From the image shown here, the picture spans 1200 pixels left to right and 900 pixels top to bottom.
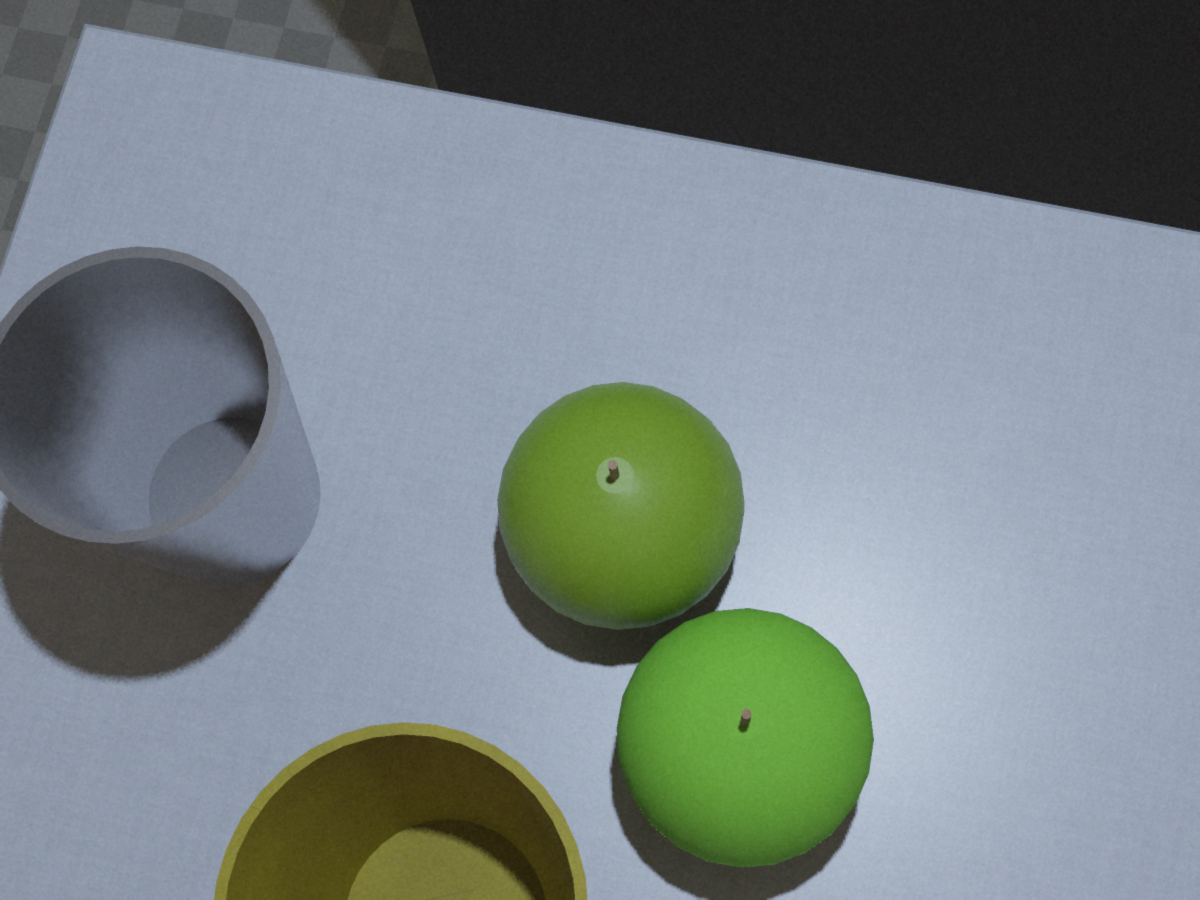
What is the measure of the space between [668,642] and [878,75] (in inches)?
22.51

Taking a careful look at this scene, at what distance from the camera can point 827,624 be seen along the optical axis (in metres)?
0.542

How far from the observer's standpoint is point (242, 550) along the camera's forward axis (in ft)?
1.670

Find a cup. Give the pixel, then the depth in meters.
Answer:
(155, 417), 0.550 meters

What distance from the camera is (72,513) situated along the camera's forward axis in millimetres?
489

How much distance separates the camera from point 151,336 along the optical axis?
51.4 cm

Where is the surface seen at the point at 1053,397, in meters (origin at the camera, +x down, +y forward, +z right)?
(-0.016, 0.557, 0.136)

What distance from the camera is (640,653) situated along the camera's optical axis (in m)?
0.543

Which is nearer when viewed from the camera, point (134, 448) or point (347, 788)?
point (347, 788)

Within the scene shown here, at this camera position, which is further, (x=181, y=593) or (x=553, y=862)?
(x=181, y=593)

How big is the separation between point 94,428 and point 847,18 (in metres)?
0.541

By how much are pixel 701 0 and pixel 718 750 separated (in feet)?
1.898

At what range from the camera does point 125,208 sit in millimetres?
594

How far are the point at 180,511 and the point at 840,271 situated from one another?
8.45 inches

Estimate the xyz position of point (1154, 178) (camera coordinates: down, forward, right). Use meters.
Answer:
(-0.151, 1.029, 0.308)

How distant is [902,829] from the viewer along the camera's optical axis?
52.4 centimetres

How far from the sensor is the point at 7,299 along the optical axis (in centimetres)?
58.7

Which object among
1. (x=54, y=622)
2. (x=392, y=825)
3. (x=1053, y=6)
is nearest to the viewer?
(x=392, y=825)
